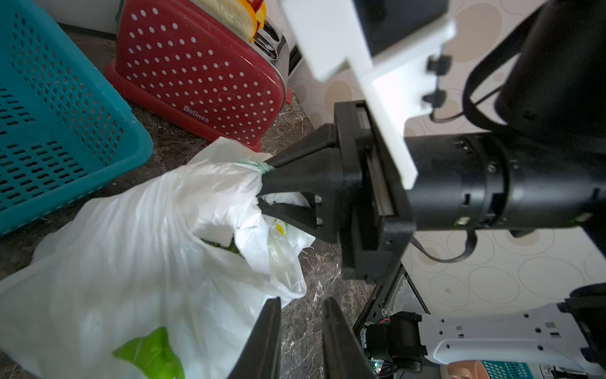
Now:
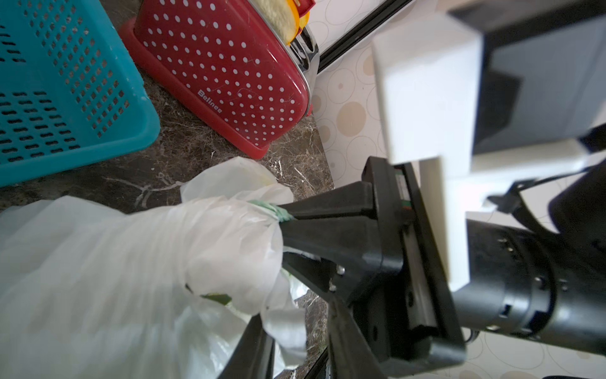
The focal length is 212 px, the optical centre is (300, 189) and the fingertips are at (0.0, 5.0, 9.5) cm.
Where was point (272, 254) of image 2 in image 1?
[244, 190]
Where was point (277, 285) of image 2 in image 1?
[250, 211]
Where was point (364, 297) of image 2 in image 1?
[347, 221]
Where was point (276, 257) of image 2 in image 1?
[248, 192]
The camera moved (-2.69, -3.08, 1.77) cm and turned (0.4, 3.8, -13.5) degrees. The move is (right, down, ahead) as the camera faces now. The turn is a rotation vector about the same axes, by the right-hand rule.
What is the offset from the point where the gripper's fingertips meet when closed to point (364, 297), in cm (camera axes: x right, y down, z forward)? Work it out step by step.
Same point in image 1: (347, 221)
Lens distortion: small
Corrected for the turn = (347, 221) rotated by (-0.4, -3.8, 13.5) degrees = (324, 230)
Parallax in y = 230 − 297 = -67 px
Pixels from centre = 230 − 189 = 41 px
Depth = (focal length × move down − pixels from centre × move ahead) / parallax = (212 × (-3.08) − 41 × 1.77) / (-67) = (-652.96 − 72.57) / (-67) = -725.53 / (-67) = 10.8 cm
Right of the camera ≈ 3.3 cm
Down from the camera ≈ 5.1 cm
From the fingertips = (right, down, depth) − fingertips = (3.3, 5.1, 10.8) − (0.0, 5.0, 9.5) = (3.3, 0.1, 1.3) cm
Between the fingers? maybe
